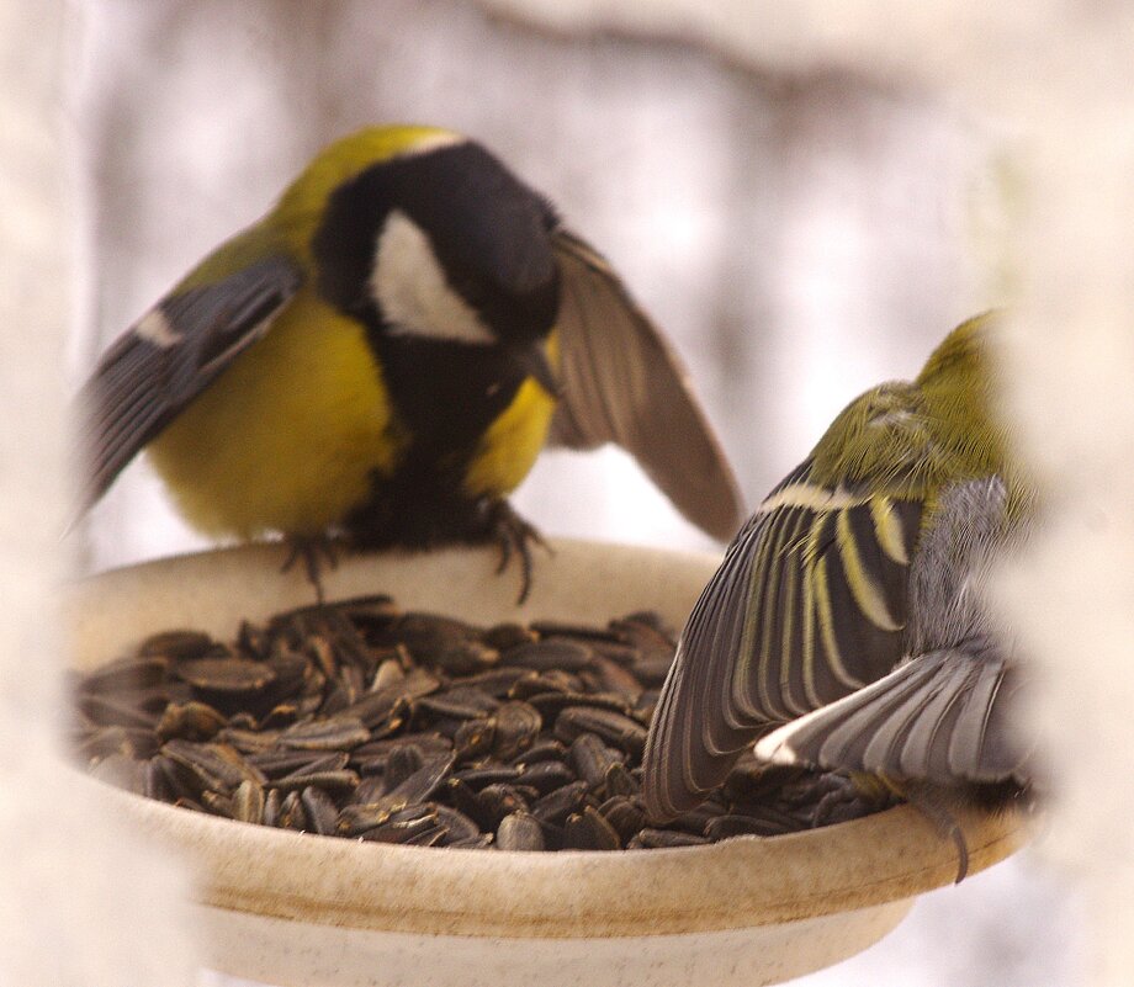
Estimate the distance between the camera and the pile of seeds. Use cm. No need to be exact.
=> ~27 centimetres.
